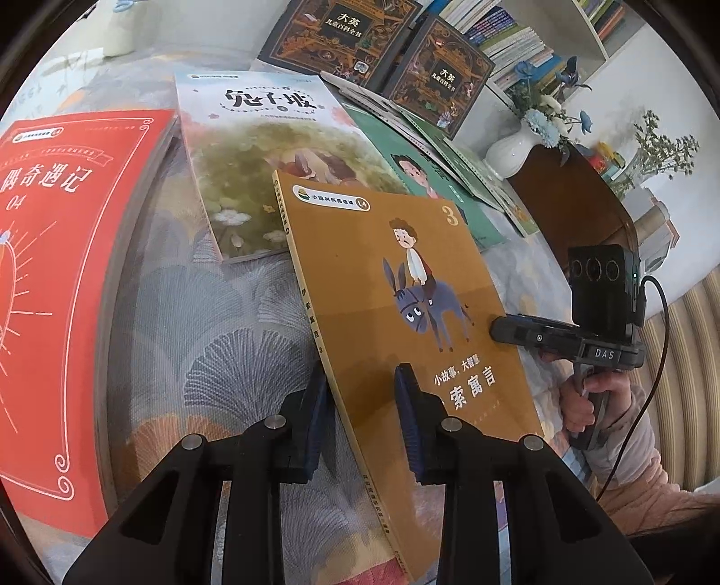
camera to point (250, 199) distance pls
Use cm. 13.0 cm
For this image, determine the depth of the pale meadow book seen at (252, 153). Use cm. 14.5 cm
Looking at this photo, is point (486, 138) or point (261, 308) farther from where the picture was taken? Point (486, 138)
